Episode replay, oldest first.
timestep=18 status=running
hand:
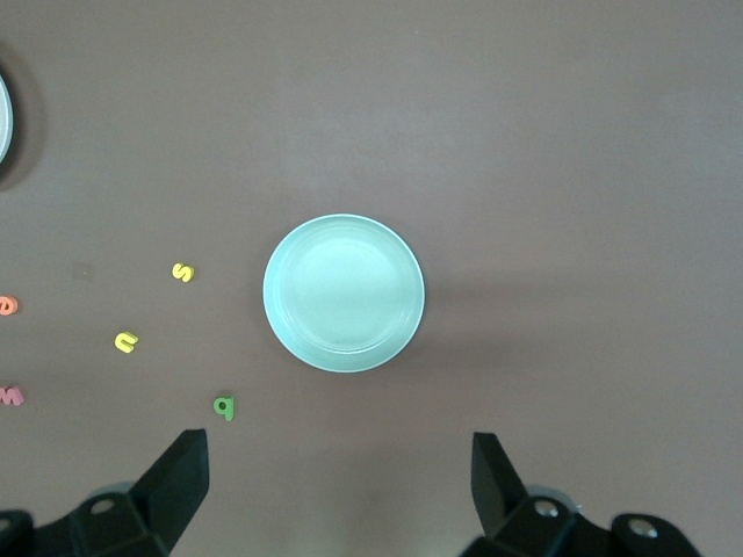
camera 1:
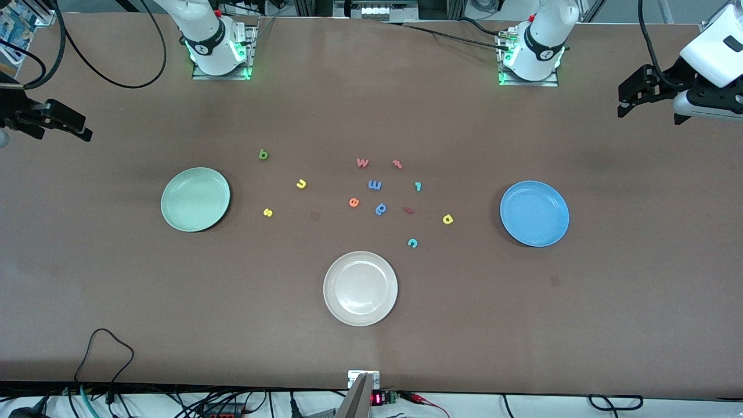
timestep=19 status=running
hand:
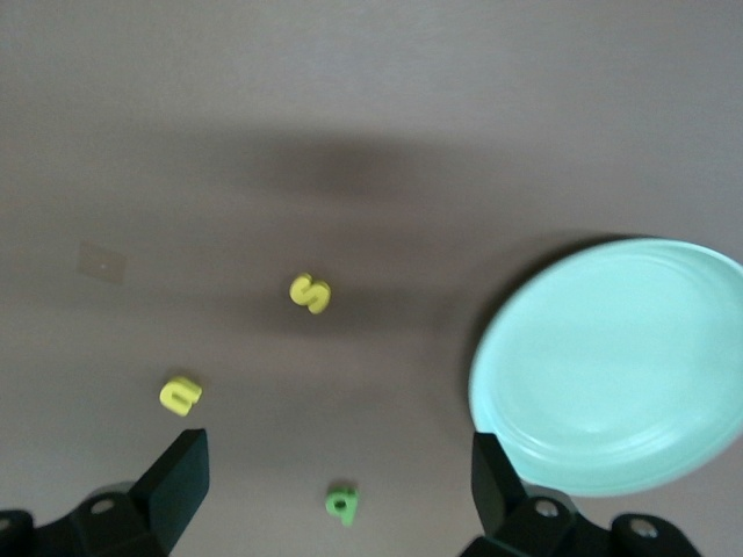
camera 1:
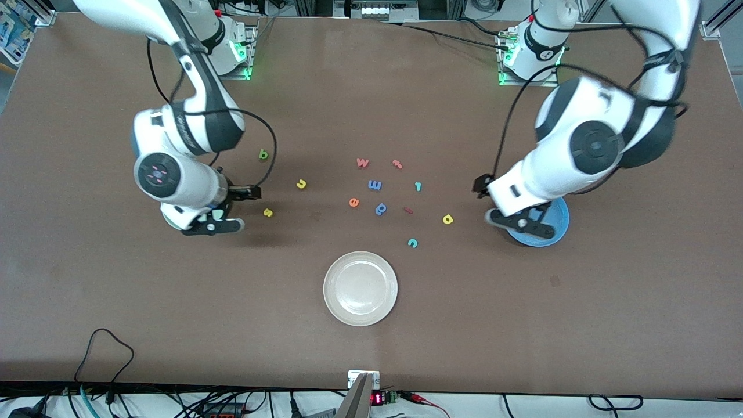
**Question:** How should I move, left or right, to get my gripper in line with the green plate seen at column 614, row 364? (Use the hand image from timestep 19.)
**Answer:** right

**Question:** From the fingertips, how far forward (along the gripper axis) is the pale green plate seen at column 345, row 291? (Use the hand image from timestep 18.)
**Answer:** around 41.1 cm

